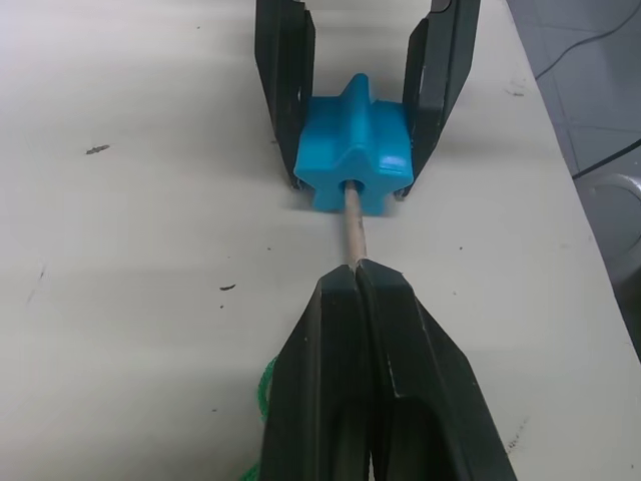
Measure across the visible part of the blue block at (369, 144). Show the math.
Actual span: about 3.3 cm
Opposite edges: (299, 138), (411, 148)
Span in pixels = sqrt((411 - 299)^2 + (148 - 138)^2) = 112 px
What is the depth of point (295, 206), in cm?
13.0
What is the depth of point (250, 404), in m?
0.102
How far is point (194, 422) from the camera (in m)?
0.099
